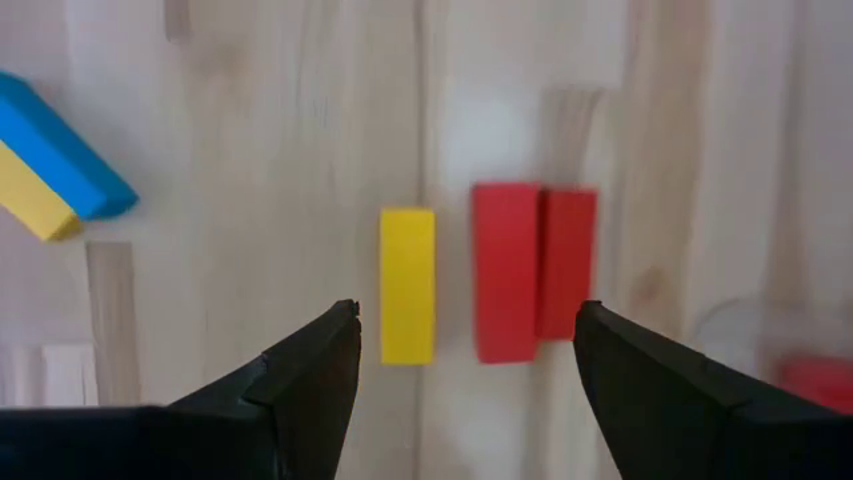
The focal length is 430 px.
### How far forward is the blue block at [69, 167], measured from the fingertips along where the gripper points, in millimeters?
87 millimeters

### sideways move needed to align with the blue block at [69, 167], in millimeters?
165 millimeters to the left

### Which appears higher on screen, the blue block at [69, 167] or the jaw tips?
The blue block at [69, 167]

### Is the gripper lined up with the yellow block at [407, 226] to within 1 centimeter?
No

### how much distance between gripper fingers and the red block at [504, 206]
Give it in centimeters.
11 centimeters

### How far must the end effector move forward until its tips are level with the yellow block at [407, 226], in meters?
0.10 meters

